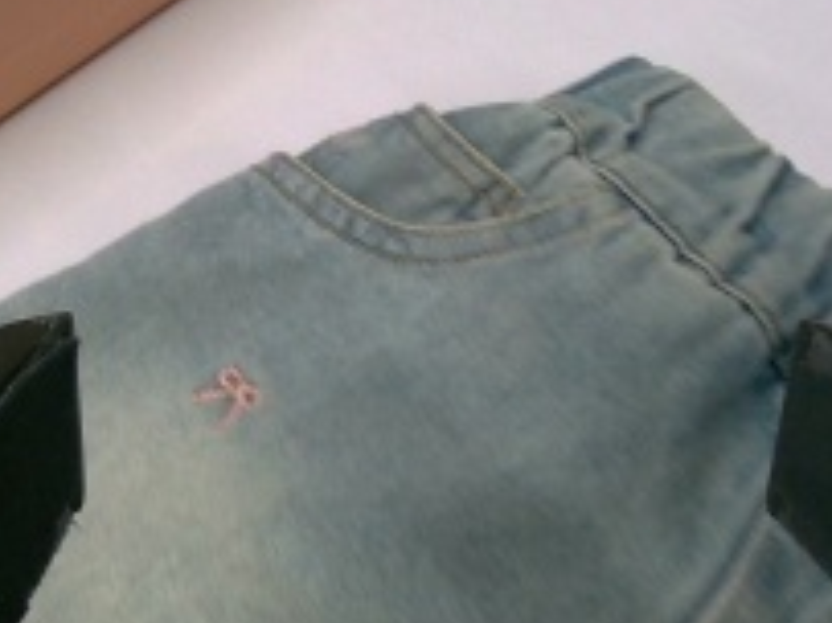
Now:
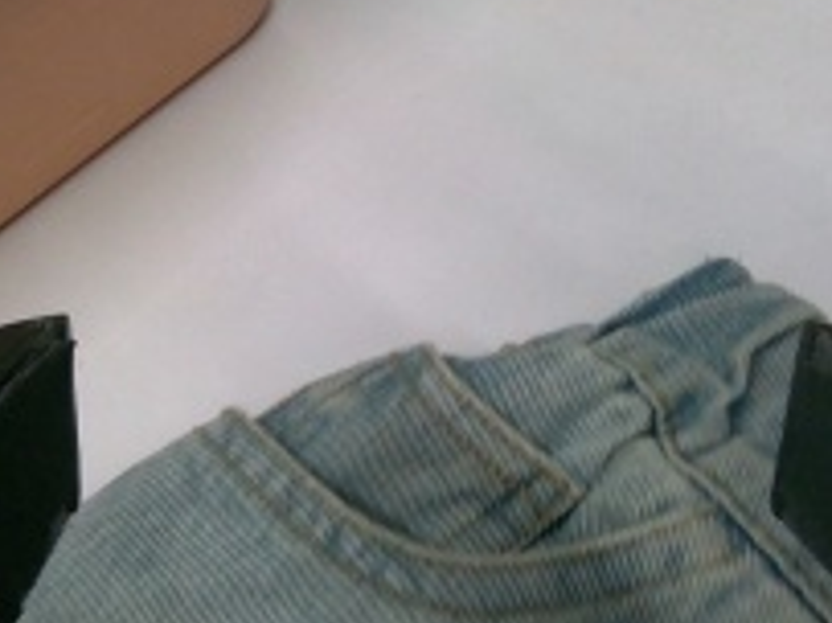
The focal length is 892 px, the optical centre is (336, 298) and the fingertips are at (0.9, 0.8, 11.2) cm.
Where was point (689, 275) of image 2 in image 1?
[609, 67]
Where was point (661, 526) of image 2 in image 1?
[575, 196]
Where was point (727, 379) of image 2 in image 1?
[628, 119]
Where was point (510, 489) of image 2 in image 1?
[475, 195]
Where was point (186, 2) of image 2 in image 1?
out of view
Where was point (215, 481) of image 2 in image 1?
[264, 194]
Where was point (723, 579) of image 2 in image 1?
[612, 225]
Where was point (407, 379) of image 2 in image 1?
[405, 122]
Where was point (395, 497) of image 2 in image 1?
[395, 206]
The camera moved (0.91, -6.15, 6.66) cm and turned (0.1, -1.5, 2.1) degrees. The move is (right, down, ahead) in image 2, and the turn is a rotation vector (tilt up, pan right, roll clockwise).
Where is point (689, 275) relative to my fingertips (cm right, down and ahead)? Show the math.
Same point in image 1: (609, 67)
Lens distortion: small
With the camera's turn undone = (609, 67) rotated by (-0.1, 1.5, -2.1) degrees = (626, 56)
Parallax in y = 56 - 275 = -219 px
Pixels from centre = 56 - 298 = -242 px
Depth = (focal length · move down - pixels from centre · move ahead) / parallax = (892 · (-6.15) - (-242) · 6.66) / (-219) = (-5485.8 - (-1611.72)) / (-219) = -3874.08 / (-219) = 17.7 cm
Right of the camera = (x - centre x) · depth / focal length = (689 - 336) · 17.7 / 892 = 7.0 cm
Down from the camera = (y - centre y) · depth / focal length = (275 - 298) · 17.7 / 892 = -0.5 cm
Offset = (right, down, depth) - fingertips = (7.0, -0.5, 17.7) - (0.9, 0.8, 11.2) = (6.1, -1.3, 6.5) cm
Is that point where the fingertips would close? no
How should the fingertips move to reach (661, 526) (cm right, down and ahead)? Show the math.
Same point in image 1: (575, 196)
Lens distortion: small
With the camera's turn undone = (575, 196) rotated by (-0.1, 1.5, -2.1) degrees = (596, 188)
Parallax in y = 188 - 526 = -338 px
Pixels from centre = 188 - 298 = -110 px
Depth = (focal length · move down - pixels from centre · move ahead) / parallax = (892 · (-6.15) - (-110) · 6.66) / (-338) = (-5485.8 - (-732.6)) / (-338) = -4753.2 / (-338) = 14.1 cm
Right of the camera = (x - centre x) · depth / focal length = (661 - 336) · 14.1 / 892 = 5.1 cm
Down from the camera = (y - centre y) · depth / focal length = (526 - 298) · 14.1 / 892 = 3.6 cm
Offset = (right, down, depth) - fingertips = (5.1, 3.6, 14.1) - (0.9, 0.8, 11.2) = (4.2, 2.8, 2.9) cm
Is that point where the fingertips would close? no
